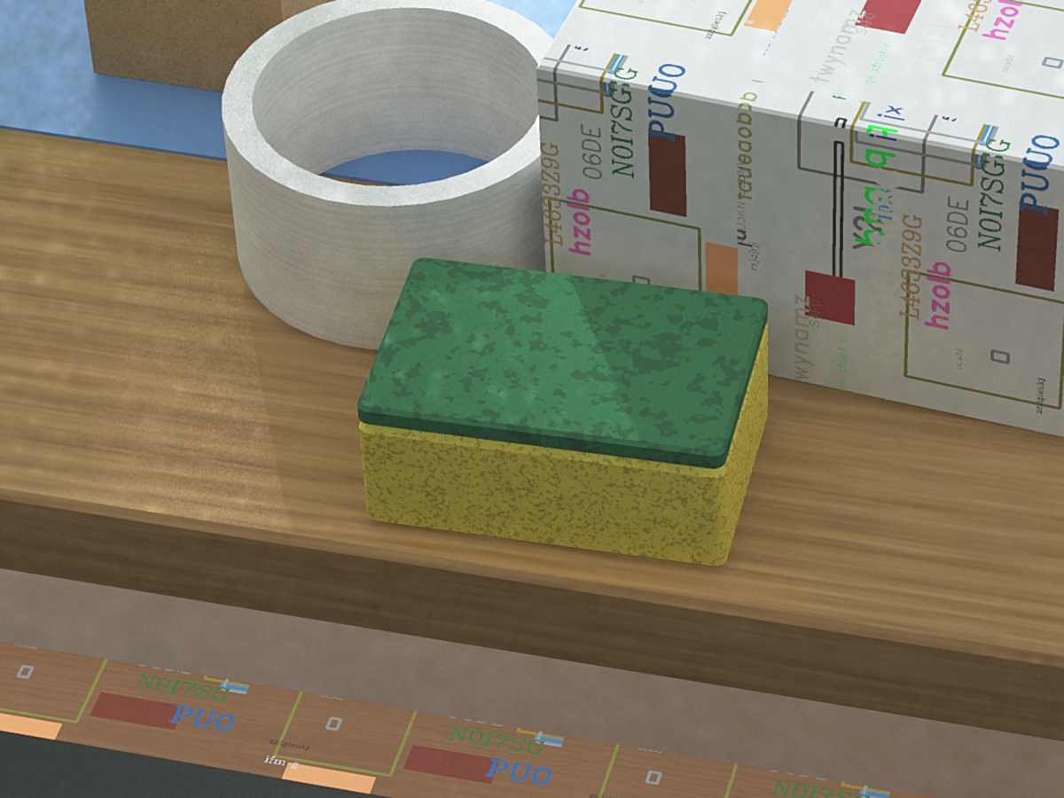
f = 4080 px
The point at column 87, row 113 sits 44.6 inches from the camera.
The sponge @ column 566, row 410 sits 38.4 inches from the camera.
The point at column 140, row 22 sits 44.4 inches from the camera.
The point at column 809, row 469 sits 40.0 inches from the camera.
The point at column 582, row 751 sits 87.6 inches from the camera.
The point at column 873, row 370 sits 40.4 inches from the camera.
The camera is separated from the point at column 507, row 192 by 40.6 inches.
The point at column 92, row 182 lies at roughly 43.8 inches from the camera.
